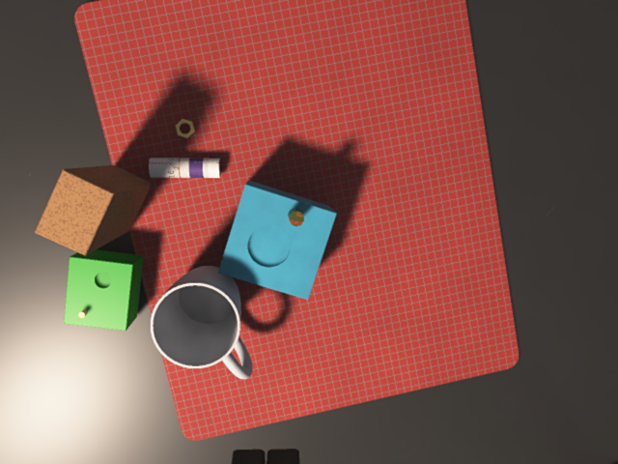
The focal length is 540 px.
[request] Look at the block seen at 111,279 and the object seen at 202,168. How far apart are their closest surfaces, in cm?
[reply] 8 centimeters.
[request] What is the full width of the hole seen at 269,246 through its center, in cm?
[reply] 4 centimeters.
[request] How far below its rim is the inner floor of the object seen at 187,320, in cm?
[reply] 10 centimeters.
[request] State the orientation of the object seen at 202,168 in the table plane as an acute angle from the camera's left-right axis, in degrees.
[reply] 0 deg.
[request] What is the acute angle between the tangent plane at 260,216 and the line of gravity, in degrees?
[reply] 90 deg.
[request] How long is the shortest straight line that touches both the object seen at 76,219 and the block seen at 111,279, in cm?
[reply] 2 centimeters.
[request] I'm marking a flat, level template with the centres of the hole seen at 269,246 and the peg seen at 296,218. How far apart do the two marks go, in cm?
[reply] 4 centimeters.
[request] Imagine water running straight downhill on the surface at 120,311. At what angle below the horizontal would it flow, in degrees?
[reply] 0 deg.
